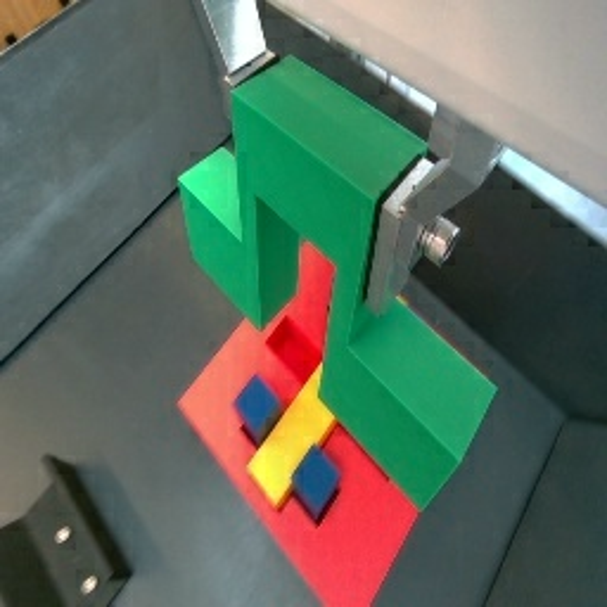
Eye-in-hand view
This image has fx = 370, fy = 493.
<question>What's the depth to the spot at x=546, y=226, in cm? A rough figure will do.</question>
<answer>~34 centimeters.</answer>
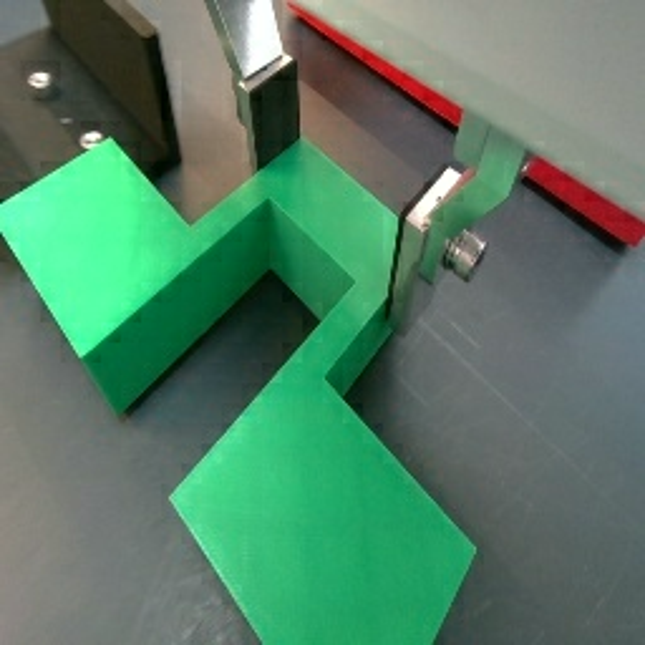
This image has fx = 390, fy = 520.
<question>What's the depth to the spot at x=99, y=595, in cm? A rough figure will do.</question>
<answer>~11 centimeters.</answer>
